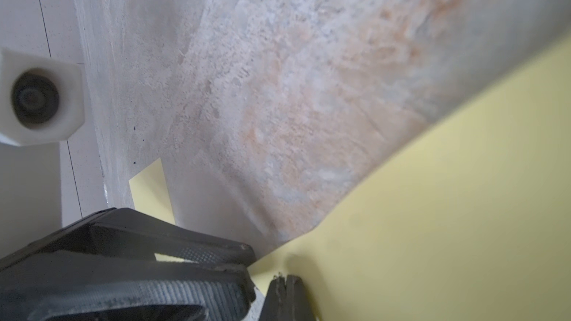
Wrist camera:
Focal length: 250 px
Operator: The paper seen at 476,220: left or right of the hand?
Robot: right
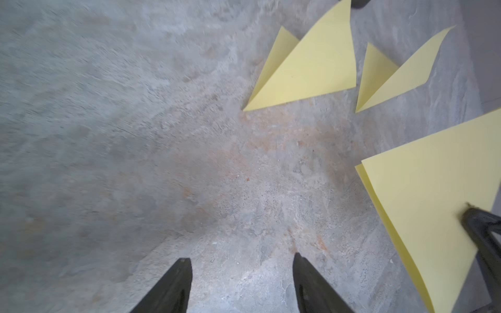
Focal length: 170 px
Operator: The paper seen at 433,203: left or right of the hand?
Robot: right
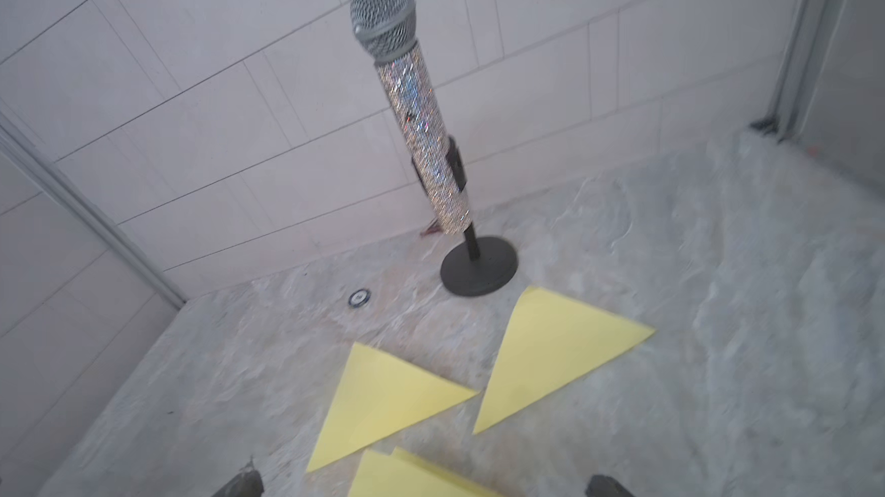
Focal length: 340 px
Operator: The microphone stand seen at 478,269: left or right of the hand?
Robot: right
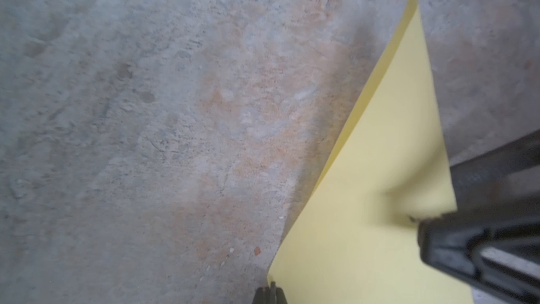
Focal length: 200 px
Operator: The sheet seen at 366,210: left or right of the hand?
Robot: right
